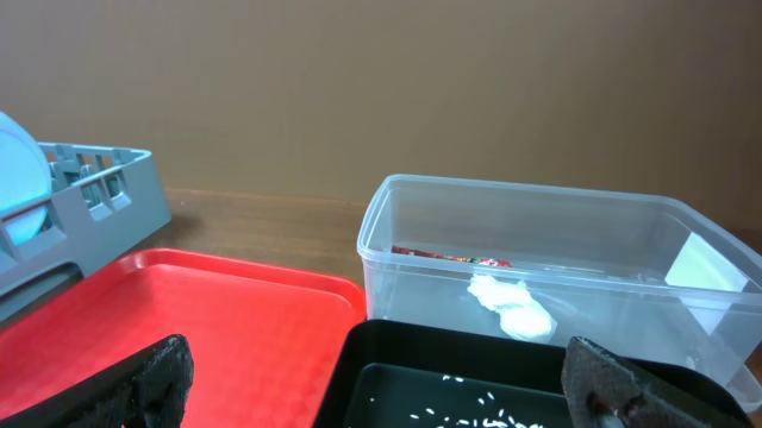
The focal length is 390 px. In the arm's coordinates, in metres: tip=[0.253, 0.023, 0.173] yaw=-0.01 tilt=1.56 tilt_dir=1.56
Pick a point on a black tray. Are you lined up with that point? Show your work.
Black tray: at (389, 386)
Spot straight below the gripper: below the image
Offset right in the image ≈ 0.014 m
Offset up in the image ≈ 0.147 m
Image right, in the arm's axes = (cos(yaw), sin(yaw)) = (cos(-0.01), sin(-0.01)) = (1.000, -0.010)
Image up, in the arm's axes = (-sin(yaw), cos(yaw)) = (0.010, 1.000)
Move = offset right × image right + offset up × image up = 0.014 × (1.000, -0.010) + 0.147 × (0.010, 1.000) = (0.015, 0.147) m
Target = tip + move = (0.253, 0.023) + (0.015, 0.147) = (0.268, 0.170) m
Length of the move = √(0.015² + 0.147²) = 0.148 m
Lined up (within 0.02 m)? 0.148 ≥ 0.02, so no
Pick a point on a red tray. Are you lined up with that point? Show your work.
Red tray: at (266, 316)
Spot straight below the gripper: below the image
Offset right in the image ≈ -0.106 m
Offset up in the image ≈ 0.226 m
Image right, in the arm's axes = (cos(yaw), sin(yaw)) = (cos(-0.01), sin(-0.01)) = (1.000, -0.010)
Image up, in the arm's axes = (-sin(yaw), cos(yaw)) = (0.010, 1.000)
Move = offset right × image right + offset up × image up = -0.106 × (1.000, -0.010) + 0.226 × (0.010, 1.000) = (-0.104, 0.227) m
Target = tip + move = (0.253, 0.023) + (-0.104, 0.227) = (0.149, 0.250) m
Length of the move = √((-0.104)² + 0.227²) = 0.250 m
Lined up (within 0.02 m)? 0.250 ≥ 0.02, so no
